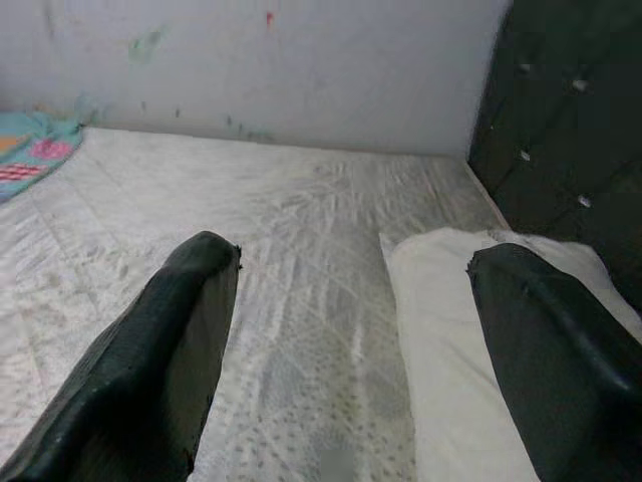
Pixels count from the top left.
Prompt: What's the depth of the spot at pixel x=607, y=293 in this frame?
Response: 539 mm.

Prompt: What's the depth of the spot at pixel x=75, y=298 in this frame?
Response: 673 mm.

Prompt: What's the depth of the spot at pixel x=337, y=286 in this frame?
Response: 754 mm.

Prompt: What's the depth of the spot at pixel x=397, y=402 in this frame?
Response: 559 mm.

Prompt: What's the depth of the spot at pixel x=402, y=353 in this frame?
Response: 595 mm.

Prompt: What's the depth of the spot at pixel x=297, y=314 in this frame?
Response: 682 mm.

